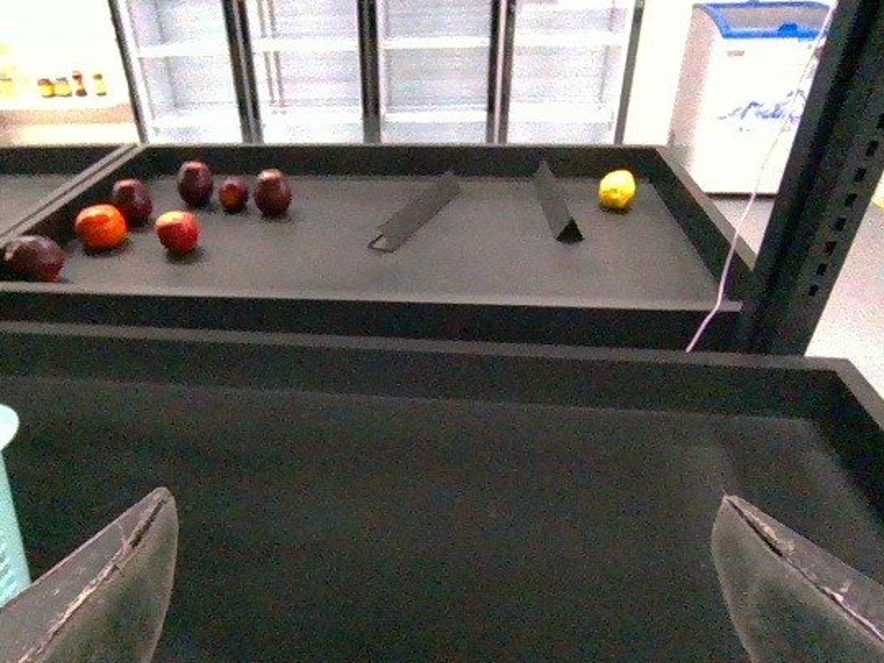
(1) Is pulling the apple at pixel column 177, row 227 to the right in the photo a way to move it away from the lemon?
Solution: no
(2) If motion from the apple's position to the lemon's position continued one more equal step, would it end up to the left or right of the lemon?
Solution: right
